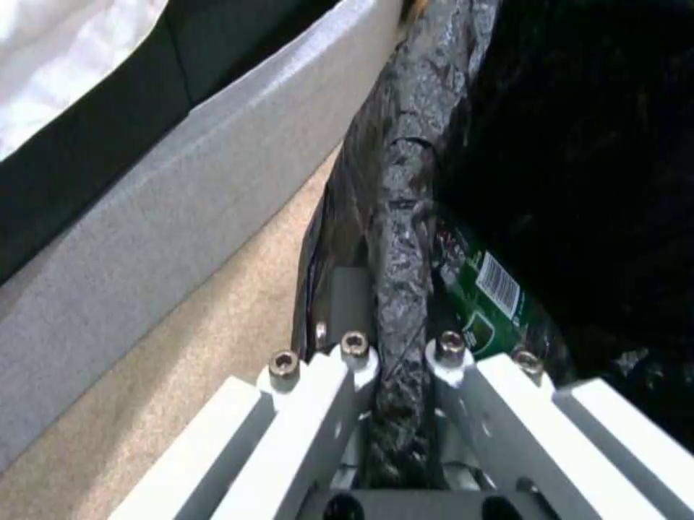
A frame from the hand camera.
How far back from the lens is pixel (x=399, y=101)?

10.9 cm.

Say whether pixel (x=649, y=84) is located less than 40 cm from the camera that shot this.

Yes.

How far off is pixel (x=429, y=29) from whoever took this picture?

11.4 cm.

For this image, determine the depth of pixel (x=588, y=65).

17.1 cm.

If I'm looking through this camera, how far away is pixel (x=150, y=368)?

47.3 cm.

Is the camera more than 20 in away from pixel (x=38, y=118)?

No.

